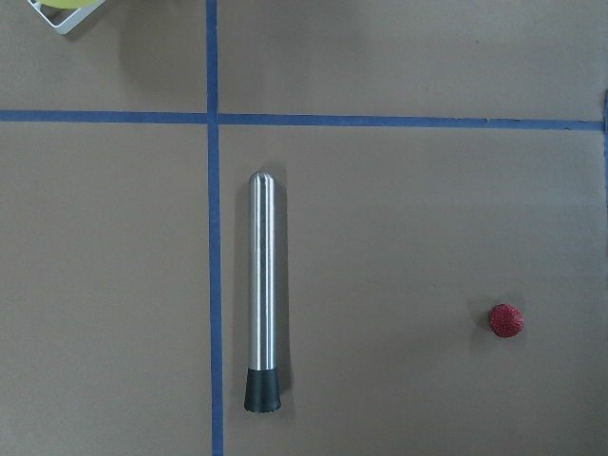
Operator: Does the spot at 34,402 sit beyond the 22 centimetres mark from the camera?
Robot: yes
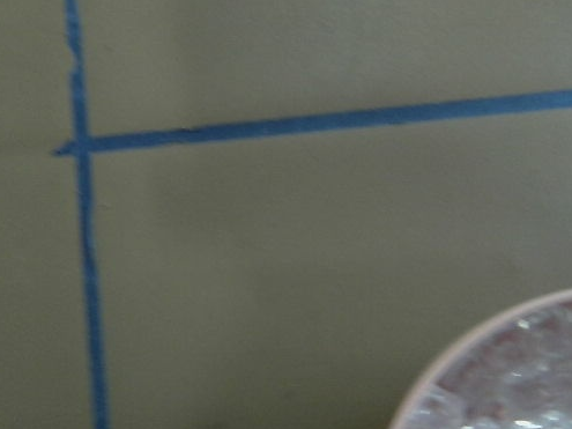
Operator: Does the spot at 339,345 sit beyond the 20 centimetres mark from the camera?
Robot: yes
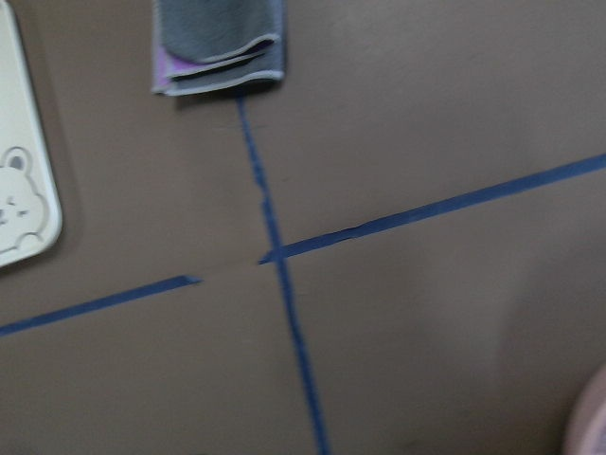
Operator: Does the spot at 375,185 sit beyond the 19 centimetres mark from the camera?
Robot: yes
